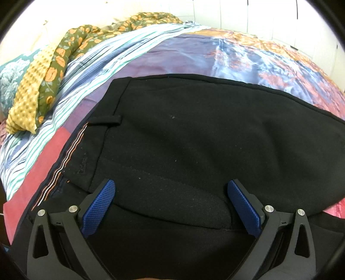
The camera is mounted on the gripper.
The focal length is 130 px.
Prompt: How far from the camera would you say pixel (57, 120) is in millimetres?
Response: 188 millimetres.

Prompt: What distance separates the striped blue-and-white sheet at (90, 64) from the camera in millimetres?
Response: 303 millimetres.

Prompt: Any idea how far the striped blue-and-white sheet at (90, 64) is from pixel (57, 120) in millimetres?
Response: 229 millimetres.

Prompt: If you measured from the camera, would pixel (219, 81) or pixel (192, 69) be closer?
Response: Pixel (219, 81).

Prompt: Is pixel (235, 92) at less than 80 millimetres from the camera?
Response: No.

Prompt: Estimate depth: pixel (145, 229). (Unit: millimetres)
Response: 82 millimetres.

